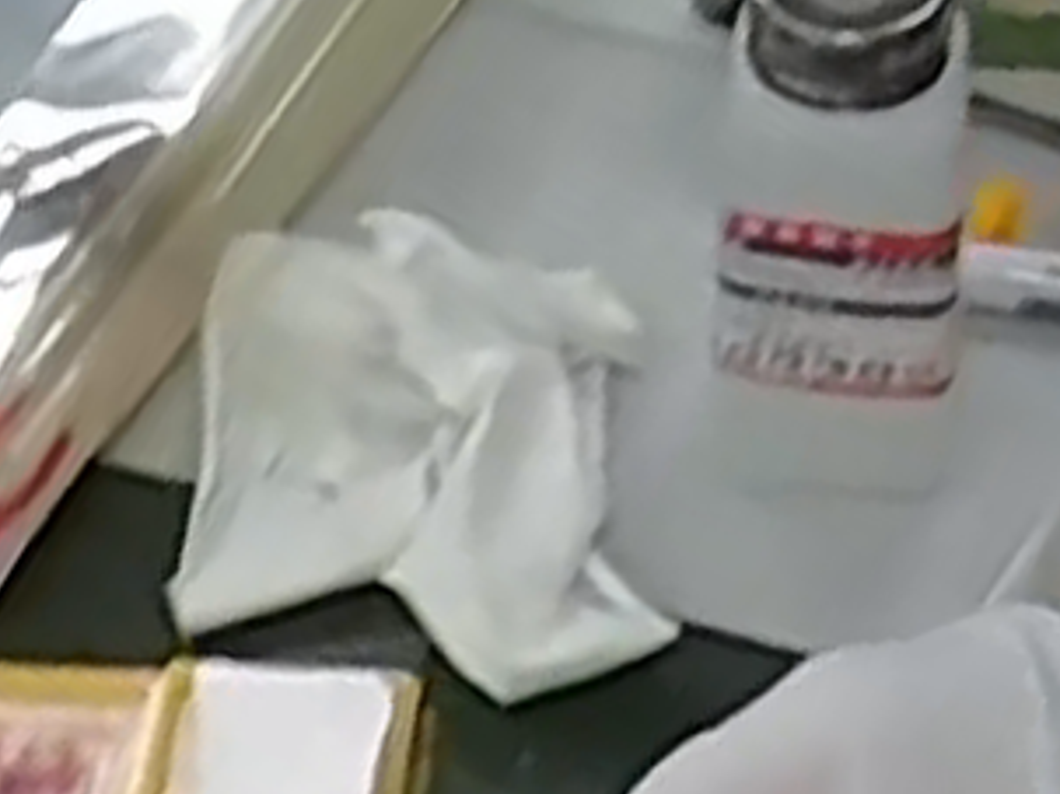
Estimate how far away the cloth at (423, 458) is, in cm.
53.4
